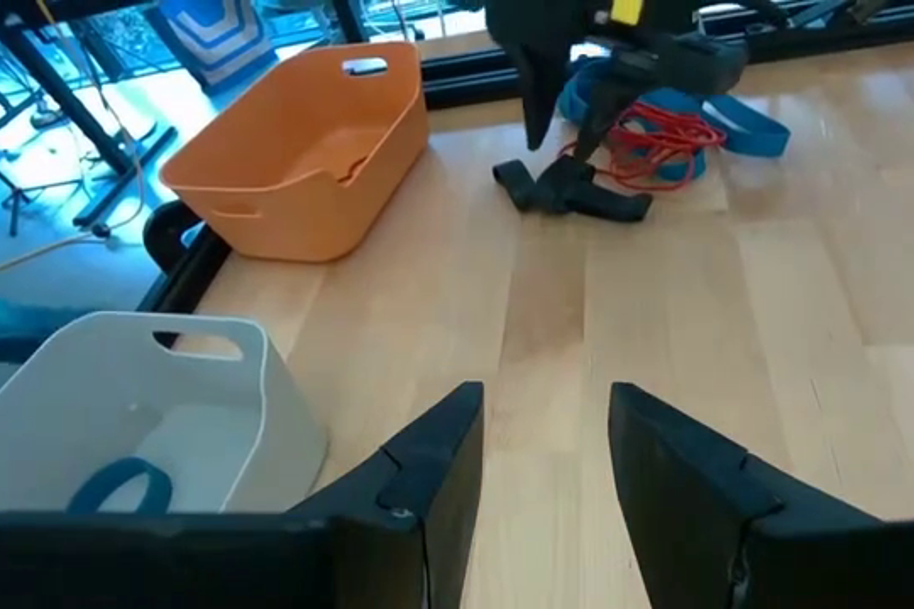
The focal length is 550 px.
1. State whether the grey basket @ x=126, y=442 appears left or right of the gripper.
Left.
2. What forward advance puts the fingertips level with the grey basket @ x=126, y=442 in inches?
6.7 inches.
